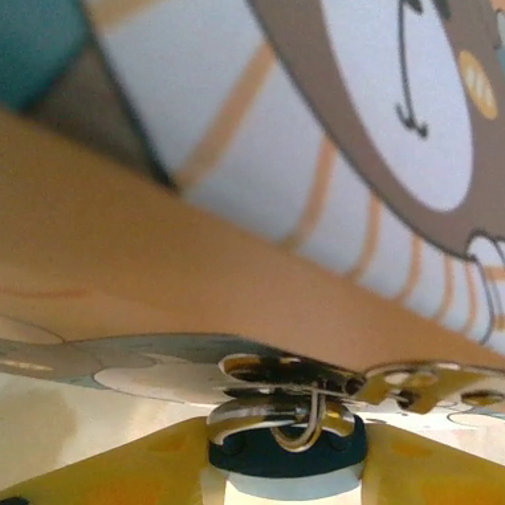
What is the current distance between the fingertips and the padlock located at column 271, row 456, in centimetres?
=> 1.4 cm
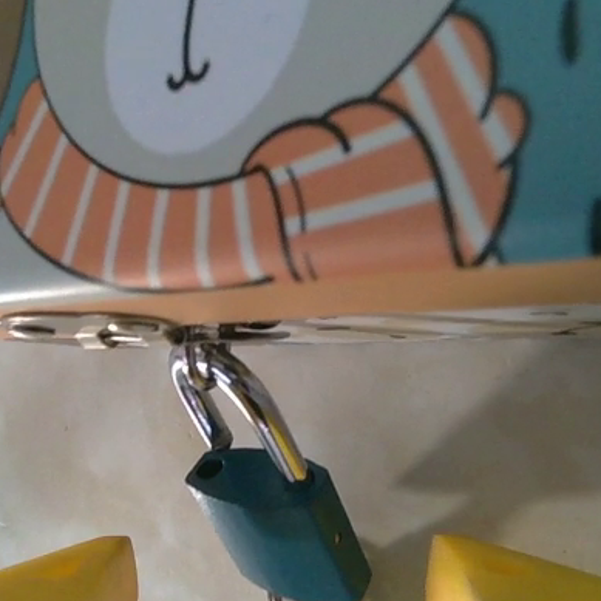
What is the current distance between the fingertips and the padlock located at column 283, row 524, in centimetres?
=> 1.6 cm
